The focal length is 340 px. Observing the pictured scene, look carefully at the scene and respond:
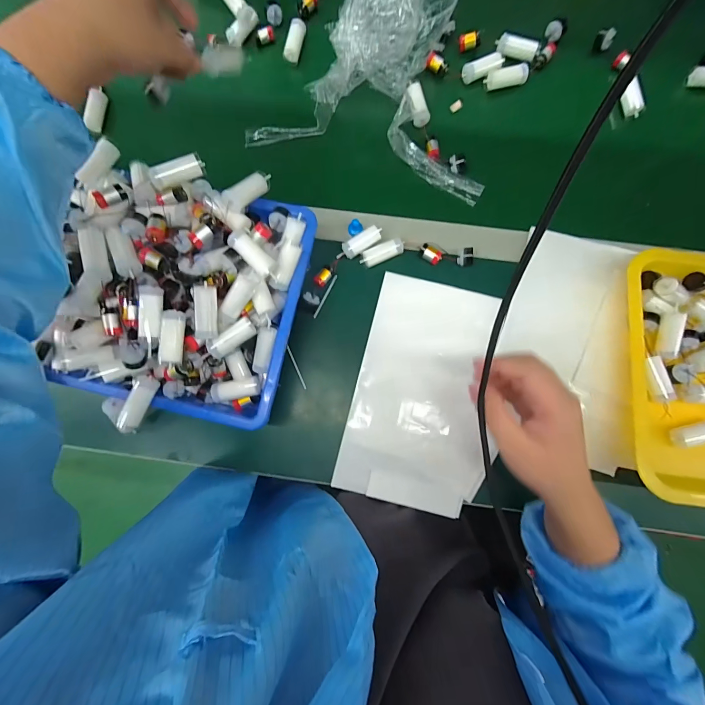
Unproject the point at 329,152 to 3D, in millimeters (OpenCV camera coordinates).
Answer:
(-38, -329, 565)

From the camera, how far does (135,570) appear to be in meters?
0.199

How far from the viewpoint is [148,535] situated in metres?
0.223

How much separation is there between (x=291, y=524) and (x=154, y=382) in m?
0.194

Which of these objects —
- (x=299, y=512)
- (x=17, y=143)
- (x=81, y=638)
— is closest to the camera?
(x=81, y=638)

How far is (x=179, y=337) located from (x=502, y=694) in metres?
0.363

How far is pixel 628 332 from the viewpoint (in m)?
0.362

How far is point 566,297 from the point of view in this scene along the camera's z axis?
421 millimetres

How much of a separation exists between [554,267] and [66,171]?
50.6cm

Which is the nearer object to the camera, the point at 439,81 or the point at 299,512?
the point at 299,512

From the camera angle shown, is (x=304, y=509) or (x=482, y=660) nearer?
(x=482, y=660)

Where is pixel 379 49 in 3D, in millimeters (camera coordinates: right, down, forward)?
(32, -358, 405)

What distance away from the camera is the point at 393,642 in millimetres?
209

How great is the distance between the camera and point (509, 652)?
9.58 inches

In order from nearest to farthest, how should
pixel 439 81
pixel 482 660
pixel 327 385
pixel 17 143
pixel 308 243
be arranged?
pixel 17 143, pixel 482 660, pixel 308 243, pixel 327 385, pixel 439 81

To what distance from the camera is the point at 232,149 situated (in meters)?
0.536

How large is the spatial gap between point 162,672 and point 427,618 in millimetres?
179

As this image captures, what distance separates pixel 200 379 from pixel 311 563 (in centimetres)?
21.9

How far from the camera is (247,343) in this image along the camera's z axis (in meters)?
0.379

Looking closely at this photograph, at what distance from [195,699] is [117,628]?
64 mm

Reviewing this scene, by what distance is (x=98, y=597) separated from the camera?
0.572 ft

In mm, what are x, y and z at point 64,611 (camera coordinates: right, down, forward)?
(-133, 120, 158)

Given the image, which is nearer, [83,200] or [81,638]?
[81,638]
